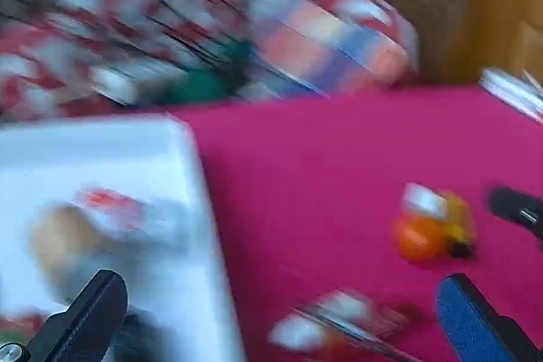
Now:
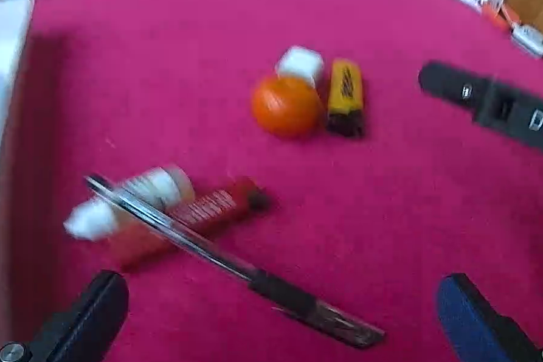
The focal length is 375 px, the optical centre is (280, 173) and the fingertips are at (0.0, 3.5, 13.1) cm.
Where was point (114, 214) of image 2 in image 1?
[323, 330]
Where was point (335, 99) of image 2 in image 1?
[456, 232]
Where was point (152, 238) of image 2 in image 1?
[353, 347]
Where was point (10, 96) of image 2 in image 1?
[212, 224]
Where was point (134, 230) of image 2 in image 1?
[338, 342]
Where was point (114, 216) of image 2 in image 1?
[323, 331]
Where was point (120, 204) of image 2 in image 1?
[326, 322]
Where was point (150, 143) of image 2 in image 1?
[318, 268]
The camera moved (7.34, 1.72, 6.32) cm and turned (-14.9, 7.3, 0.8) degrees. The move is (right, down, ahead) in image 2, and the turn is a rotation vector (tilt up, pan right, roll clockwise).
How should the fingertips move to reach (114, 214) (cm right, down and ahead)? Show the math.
Match in image 1: (323, 330)
Lens distortion: too large to triangulate
Estimated depth ≈ 15.7 cm
Right of the camera ≈ -7.5 cm
Down from the camera ≈ 1.8 cm
Offset = (right, down, depth) - fingertips = (-7.5, 1.8, 15.7) - (0.0, 3.5, 13.1) = (-7.5, -1.7, 2.6) cm
Between the fingers? no
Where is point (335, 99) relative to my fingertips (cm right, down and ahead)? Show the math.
Match in image 1: (456, 232)
Lens distortion: too large to triangulate
Estimated depth ≈ 24.7 cm
Right of the camera = (x - centre x) · depth / focal length = (335 - 280) · 24.7 / 375 = 3.6 cm
Down from the camera = (y - centre y) · depth / focal length = (99 - 173) · 24.7 / 375 = -4.9 cm
Offset = (right, down, depth) - fingertips = (3.6, -4.9, 24.7) - (0.0, 3.5, 13.1) = (3.6, -8.4, 11.6) cm
Between the fingers? no
